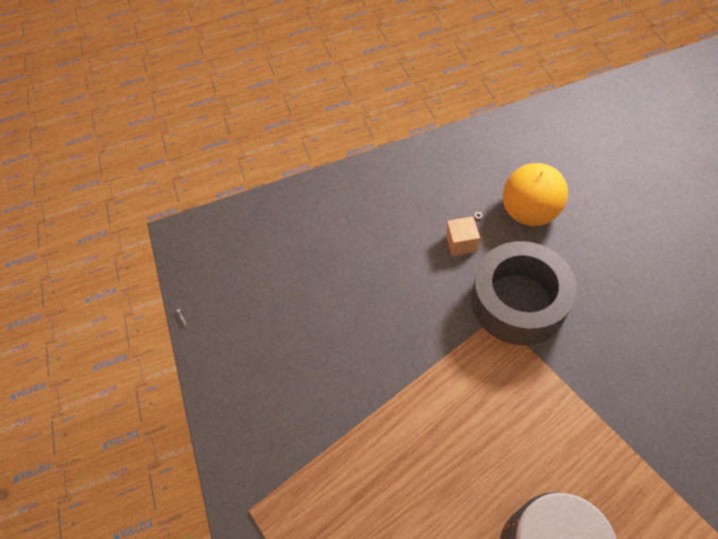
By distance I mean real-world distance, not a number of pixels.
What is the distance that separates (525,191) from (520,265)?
92mm

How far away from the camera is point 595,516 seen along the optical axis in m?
0.481

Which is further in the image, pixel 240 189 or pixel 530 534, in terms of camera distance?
pixel 240 189

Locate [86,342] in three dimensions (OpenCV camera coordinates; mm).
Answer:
(-787, 211, 1633)

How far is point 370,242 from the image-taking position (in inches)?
29.85

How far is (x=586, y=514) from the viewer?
1.580ft

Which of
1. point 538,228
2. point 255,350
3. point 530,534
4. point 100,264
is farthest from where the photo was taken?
point 100,264

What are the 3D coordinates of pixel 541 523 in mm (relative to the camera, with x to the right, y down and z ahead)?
(155, 216, 481)

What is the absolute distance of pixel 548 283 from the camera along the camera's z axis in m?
0.683

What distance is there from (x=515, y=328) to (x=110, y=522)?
1211mm

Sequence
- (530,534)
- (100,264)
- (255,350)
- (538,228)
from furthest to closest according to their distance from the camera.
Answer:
(100,264) → (538,228) → (255,350) → (530,534)

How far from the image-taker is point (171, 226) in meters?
0.797

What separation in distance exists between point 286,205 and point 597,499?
0.525 meters

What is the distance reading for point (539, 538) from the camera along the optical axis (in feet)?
1.558

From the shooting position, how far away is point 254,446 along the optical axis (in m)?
0.631

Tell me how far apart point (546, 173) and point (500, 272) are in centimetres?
13.6

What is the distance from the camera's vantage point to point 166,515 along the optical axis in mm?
1376

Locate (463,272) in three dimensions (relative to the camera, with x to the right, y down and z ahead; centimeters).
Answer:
(13.4, 0.4, 72.4)

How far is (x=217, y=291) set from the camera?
73.8cm

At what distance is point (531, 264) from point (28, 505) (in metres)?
1.399

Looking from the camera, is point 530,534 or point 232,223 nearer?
point 530,534

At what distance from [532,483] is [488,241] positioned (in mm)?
304

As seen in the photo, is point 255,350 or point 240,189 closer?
point 255,350
